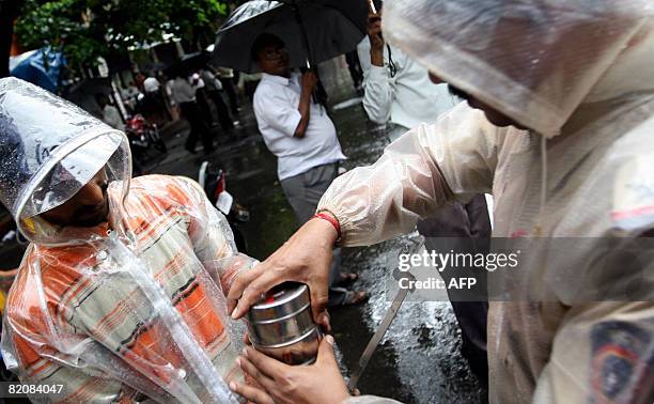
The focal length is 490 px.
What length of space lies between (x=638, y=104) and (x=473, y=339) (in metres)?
2.05

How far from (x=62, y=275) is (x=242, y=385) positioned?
685 mm

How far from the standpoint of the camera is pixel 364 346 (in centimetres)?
342

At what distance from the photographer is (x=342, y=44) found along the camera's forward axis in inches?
158

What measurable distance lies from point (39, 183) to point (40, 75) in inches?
347

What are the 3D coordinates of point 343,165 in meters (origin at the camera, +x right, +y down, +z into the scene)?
(0.23, -0.51, 6.70)

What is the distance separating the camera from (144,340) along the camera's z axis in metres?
1.56

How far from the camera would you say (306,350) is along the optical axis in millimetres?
1139

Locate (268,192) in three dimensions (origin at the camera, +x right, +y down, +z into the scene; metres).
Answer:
(-0.84, -0.13, 7.02)

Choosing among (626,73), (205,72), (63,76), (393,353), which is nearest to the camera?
(626,73)

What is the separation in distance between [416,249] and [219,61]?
2.14 metres

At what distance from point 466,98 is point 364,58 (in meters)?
2.84

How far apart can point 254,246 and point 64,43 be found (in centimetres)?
539

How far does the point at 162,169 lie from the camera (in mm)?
11312

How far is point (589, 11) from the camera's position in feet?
2.64

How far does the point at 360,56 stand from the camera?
3.96m

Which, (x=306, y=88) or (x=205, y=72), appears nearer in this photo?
(x=306, y=88)

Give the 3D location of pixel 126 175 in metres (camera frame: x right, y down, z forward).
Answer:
(-0.72, -0.09, 1.76)

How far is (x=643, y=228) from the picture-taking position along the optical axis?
0.76 metres

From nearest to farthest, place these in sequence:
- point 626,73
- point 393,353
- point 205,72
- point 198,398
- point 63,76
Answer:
point 626,73 < point 198,398 < point 393,353 < point 63,76 < point 205,72

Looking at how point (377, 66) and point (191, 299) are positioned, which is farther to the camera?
point (377, 66)

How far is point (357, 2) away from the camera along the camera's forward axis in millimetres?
4008

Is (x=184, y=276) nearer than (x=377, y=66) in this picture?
Yes
